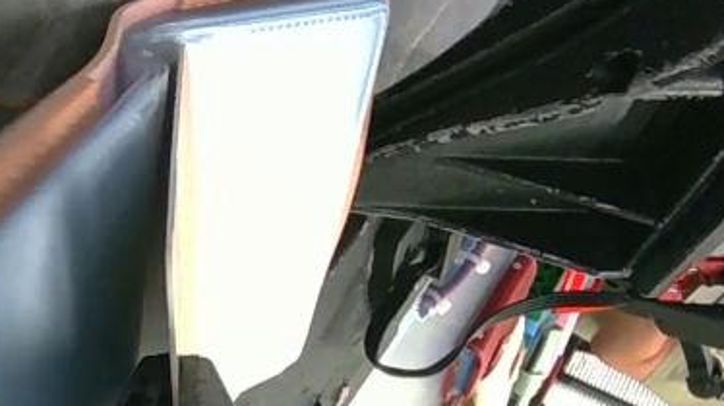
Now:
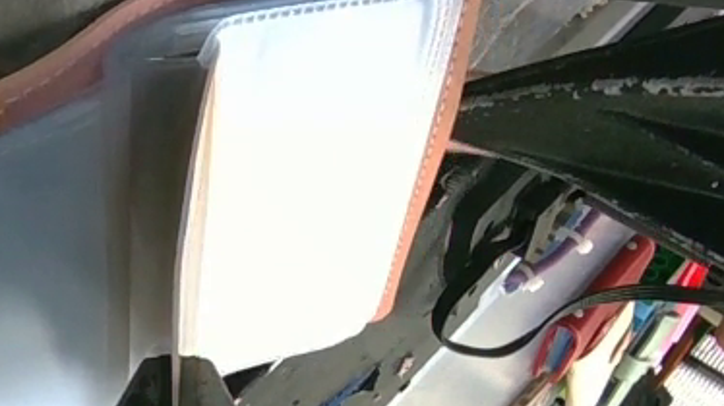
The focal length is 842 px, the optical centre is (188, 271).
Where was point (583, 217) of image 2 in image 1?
[478, 239]
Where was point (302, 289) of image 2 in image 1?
[265, 314]
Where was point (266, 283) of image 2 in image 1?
[232, 310]
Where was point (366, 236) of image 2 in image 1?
[321, 256]
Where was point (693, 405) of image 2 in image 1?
out of view
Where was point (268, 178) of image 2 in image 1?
[232, 202]
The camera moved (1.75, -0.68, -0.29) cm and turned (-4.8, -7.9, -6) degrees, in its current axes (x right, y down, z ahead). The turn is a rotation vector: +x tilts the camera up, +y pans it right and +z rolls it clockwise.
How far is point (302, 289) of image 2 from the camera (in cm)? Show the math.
In image 1: (265, 314)
Lens distortion: small
Corrected for the turn = (265, 314) rotated by (4.8, 7.9, 6) degrees = (383, 258)
Parallax in x = 383 - 302 = 81 px
Pixels from centre = 383 - 188 = 195 px
Depth = (focal length × move right - pixels from centre × move ahead) / parallax = (842 × 1.75 - 195 × (-0.29)) / 81 = (1473.5 - (-56.55)) / 81 = 1530.05 / 81 = 18.9 cm
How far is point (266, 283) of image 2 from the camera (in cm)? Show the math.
In image 1: (232, 310)
Lens distortion: small
Corrected for the turn = (232, 310) rotated by (4.8, 7.9, 6) degrees = (349, 250)
Parallax in x = 349 - 266 = 83 px
Pixels from centre = 349 - 188 = 161 px
Depth = (focal length × move right - pixels from centre × move ahead) / parallax = (842 × 1.75 - 161 × (-0.29)) / 83 = (1473.5 - (-46.69)) / 83 = 1520.19 / 83 = 18.3 cm
